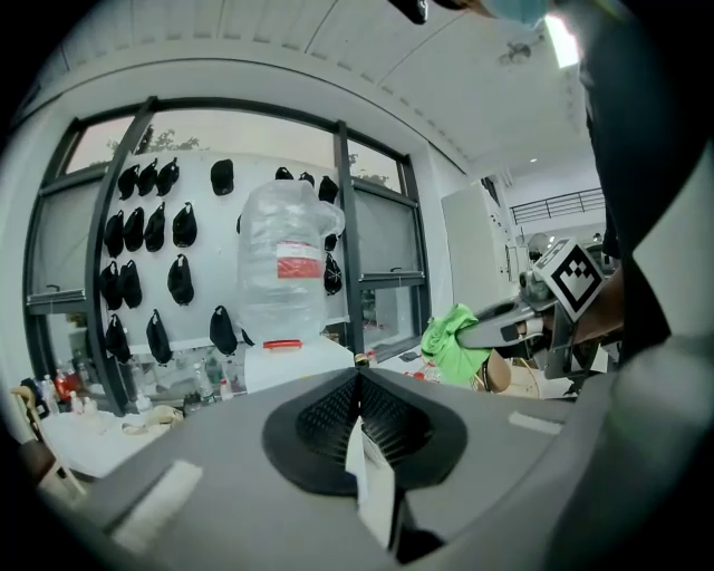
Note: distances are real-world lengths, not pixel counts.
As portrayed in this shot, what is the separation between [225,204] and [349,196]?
0.846m

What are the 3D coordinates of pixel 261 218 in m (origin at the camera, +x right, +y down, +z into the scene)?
(-0.248, -0.179, 0.391)

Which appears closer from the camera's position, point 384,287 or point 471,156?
point 384,287

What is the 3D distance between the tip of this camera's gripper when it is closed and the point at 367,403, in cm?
2.7

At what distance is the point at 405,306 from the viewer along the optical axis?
1.645 meters

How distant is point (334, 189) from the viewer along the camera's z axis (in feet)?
3.726

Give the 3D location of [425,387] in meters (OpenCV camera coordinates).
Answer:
(0.035, 0.052, 0.074)

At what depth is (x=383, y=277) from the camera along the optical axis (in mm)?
1329

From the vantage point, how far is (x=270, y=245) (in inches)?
15.42

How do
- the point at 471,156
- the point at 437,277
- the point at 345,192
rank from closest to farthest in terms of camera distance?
the point at 345,192, the point at 437,277, the point at 471,156

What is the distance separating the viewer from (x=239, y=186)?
33.06 inches

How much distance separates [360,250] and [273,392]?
1216mm

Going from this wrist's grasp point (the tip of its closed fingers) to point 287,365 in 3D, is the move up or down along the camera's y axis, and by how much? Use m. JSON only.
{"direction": "down", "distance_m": 0.145}

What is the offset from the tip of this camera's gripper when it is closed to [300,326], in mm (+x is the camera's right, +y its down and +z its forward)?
(-154, 53, 314)

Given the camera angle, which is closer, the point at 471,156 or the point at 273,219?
the point at 273,219

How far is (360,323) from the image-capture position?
1.167 metres

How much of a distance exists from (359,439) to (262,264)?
2.079 ft

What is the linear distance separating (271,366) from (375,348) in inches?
44.89

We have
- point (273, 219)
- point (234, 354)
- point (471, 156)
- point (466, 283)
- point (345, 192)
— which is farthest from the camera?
point (471, 156)

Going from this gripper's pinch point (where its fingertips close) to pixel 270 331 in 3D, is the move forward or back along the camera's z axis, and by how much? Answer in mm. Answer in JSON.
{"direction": "forward", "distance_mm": 294}

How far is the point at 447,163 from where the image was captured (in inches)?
70.47

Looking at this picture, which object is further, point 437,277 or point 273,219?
point 437,277

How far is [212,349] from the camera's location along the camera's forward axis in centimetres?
74.5

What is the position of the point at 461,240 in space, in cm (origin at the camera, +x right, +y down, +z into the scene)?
(94.0, -41.0, 133.3)

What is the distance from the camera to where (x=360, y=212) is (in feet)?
4.149

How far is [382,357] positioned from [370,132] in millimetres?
2178

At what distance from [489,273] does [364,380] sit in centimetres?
150.9
